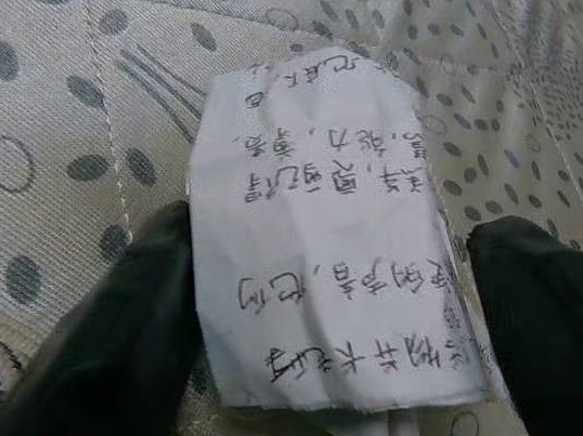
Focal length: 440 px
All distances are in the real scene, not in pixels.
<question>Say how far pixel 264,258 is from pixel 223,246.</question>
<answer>About 8 millimetres.</answer>
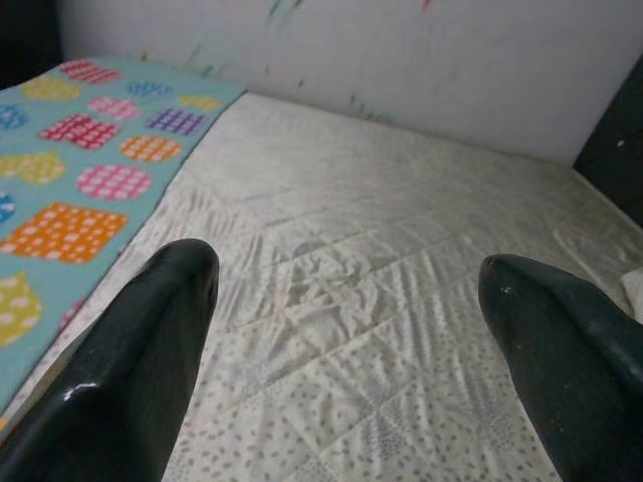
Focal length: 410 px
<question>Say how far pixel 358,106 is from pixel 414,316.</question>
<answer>About 966 millimetres.</answer>
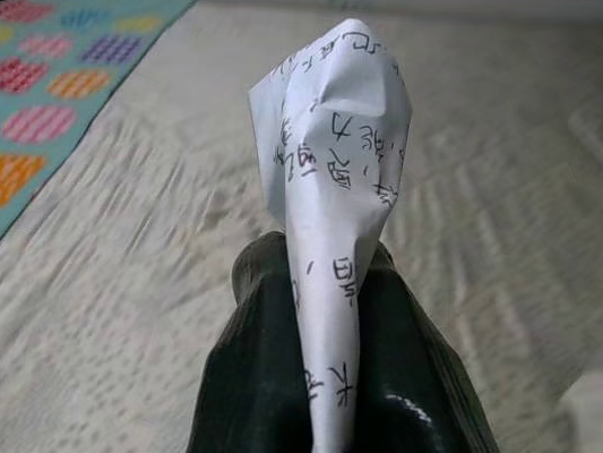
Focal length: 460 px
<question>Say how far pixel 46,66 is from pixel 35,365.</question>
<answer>About 762 millimetres.</answer>
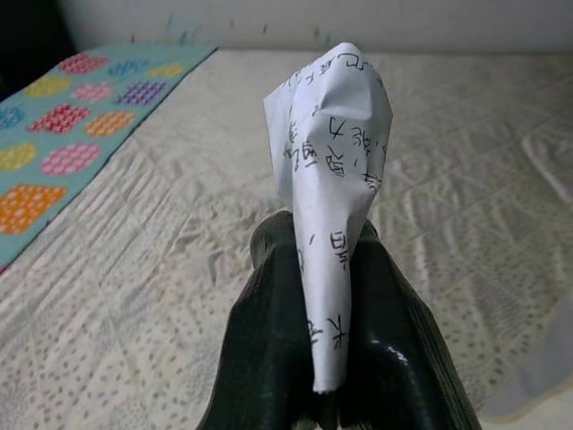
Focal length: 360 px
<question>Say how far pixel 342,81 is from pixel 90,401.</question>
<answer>About 512 millimetres.</answer>
